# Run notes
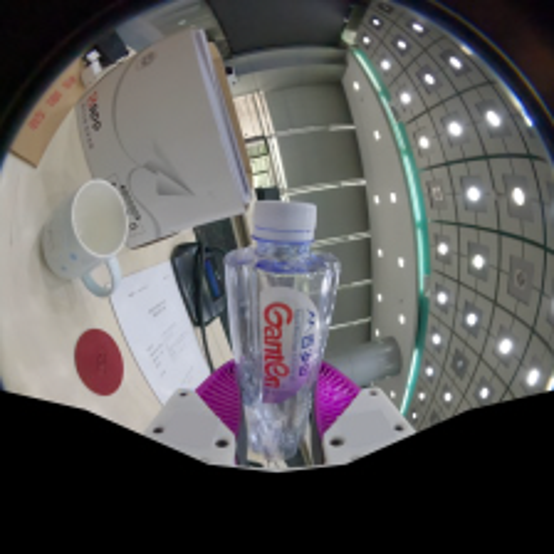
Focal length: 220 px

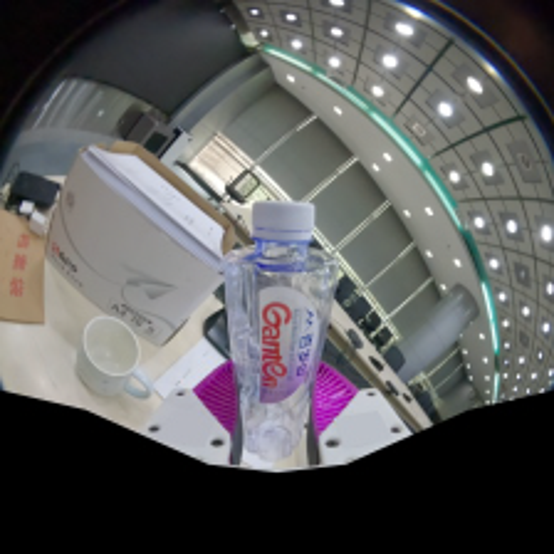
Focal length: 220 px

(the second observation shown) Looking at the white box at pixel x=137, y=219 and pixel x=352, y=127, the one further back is pixel x=352, y=127.
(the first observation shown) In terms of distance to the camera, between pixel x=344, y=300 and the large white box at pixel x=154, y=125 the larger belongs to pixel x=344, y=300.
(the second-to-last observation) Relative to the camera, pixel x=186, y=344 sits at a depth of 0.4 m.
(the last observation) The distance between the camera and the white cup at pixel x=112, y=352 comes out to 0.2 m.
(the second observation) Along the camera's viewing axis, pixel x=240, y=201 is 4.2 m out.
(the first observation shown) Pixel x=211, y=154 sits 0.2 m from the camera.
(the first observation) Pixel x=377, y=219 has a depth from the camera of 4.5 m.
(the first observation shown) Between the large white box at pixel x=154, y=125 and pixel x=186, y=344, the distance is 0.4 m.
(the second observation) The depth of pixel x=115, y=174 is 0.2 m.
